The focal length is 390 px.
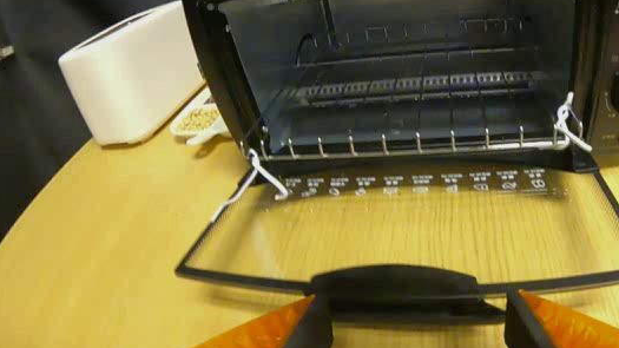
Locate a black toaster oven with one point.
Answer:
(435, 45)

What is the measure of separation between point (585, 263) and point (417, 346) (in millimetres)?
121

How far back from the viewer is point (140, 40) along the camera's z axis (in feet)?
1.474

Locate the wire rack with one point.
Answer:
[412,116]

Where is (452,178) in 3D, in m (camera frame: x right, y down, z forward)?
(0.110, 0.005, 0.285)

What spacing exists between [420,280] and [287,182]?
0.188 meters

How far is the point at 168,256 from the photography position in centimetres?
32.1

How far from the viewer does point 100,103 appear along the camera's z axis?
1.493 feet

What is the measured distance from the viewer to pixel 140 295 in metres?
0.293

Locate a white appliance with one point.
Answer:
(129, 74)

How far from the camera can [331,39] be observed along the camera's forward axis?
464mm

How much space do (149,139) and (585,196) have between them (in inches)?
20.24

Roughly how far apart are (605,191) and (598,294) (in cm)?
9.7

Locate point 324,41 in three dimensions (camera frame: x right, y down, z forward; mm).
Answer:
(12, -186, 455)

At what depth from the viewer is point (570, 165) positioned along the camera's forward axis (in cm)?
23.9

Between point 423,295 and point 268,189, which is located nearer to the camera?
point 423,295

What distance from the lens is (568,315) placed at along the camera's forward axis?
0.352ft

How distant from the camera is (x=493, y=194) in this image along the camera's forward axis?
0.856ft

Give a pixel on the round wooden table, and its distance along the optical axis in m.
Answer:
(105, 257), 0.348 m

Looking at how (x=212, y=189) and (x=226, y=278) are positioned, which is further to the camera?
(x=212, y=189)
